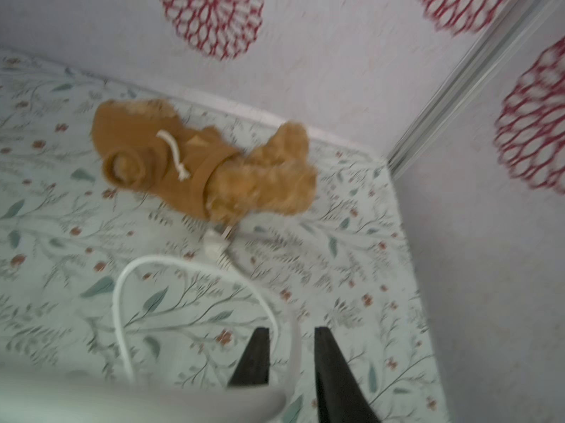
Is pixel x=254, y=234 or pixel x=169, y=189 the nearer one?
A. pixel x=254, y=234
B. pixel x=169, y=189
B.
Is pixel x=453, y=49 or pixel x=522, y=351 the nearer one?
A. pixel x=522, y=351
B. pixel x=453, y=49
A.
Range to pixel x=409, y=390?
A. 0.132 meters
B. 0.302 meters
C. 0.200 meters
B.
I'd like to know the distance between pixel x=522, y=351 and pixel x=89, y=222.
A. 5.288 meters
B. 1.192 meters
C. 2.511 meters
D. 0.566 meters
D.
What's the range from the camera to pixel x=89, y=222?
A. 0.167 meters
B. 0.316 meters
B.
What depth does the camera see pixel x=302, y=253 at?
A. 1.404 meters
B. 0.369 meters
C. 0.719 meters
B.
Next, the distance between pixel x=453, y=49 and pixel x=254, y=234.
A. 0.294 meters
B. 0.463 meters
B.
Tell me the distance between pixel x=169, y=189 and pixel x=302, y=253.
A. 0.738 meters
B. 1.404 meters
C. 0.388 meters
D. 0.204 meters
D.
